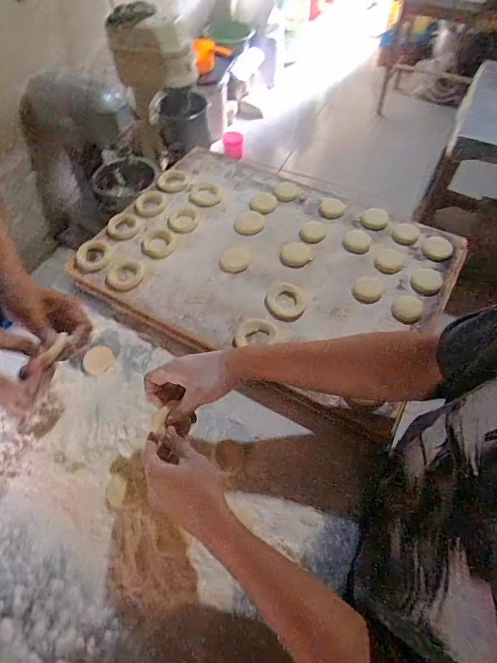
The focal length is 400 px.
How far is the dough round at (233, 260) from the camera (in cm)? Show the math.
Opposite edges: (219, 260), (250, 260)
Real size ≈ 5.6 cm
Size in pixels = 250 − 219 = 31 px
Distance from the camera = focal length × real size / size in pixels = 400 × 5.6 / 31 = 72.3 cm
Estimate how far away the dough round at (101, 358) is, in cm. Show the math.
Opposite edges: (82, 360), (115, 360)
Real size ≈ 5.3 cm
Size in pixels = 115 − 82 = 33 px
Distance from the camera = focal length × real size / size in pixels = 400 × 5.3 / 33 = 64.2 cm
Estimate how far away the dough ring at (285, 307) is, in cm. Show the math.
Opposite edges: (264, 302), (306, 302)
Real size ≈ 7.0 cm
Size in pixels = 306 − 264 = 42 px
Distance from the camera = focal length × real size / size in pixels = 400 × 7.0 / 42 = 66.7 cm
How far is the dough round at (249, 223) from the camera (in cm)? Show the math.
Opposite edges: (233, 223), (264, 223)
Real size ≈ 5.9 cm
Size in pixels = 264 − 233 = 31 px
Distance from the camera = focal length × real size / size in pixels = 400 × 5.9 / 31 = 76.1 cm
